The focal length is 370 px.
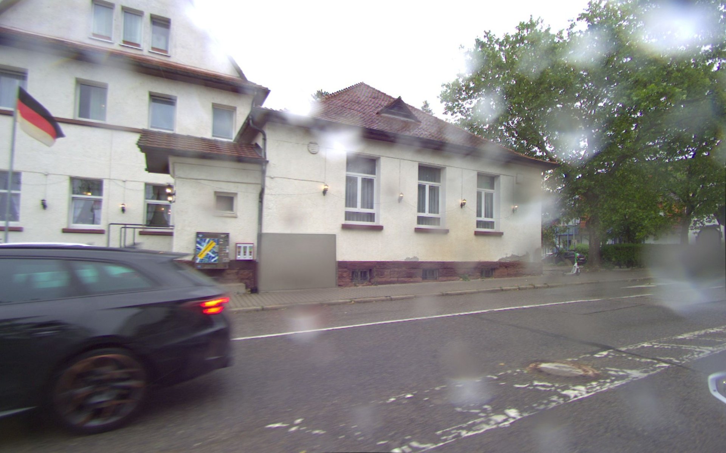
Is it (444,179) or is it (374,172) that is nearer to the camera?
(374,172)

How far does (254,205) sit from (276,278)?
245cm

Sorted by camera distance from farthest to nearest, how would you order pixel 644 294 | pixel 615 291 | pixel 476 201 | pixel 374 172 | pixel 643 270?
pixel 643 270
pixel 476 201
pixel 374 172
pixel 615 291
pixel 644 294

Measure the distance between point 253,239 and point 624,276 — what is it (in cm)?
1554

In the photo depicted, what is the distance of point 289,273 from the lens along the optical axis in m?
11.3

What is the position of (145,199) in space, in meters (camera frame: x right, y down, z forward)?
(-8.68, -1.14, 14.66)

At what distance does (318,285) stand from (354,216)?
3032mm

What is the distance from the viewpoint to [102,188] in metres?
13.8

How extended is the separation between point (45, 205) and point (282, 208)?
8.65 m

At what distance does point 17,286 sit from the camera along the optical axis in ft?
9.98

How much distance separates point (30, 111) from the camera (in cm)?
976

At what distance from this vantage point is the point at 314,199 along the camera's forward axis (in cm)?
1236

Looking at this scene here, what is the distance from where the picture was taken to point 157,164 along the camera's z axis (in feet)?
42.4

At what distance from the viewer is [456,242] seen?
1517cm

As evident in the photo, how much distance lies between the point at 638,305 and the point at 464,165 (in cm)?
837

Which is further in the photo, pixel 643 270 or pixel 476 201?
pixel 643 270

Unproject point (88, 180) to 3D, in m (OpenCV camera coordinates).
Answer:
(-10.41, -1.75, 13.97)

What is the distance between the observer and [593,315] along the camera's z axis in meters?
7.25

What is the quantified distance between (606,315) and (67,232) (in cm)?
1655

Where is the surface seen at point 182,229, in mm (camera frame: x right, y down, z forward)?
(-5339, 6, 10871)

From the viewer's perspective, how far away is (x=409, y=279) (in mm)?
13918

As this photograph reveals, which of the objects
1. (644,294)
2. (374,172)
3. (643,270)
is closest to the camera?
(644,294)

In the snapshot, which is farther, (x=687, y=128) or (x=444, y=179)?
(x=687, y=128)
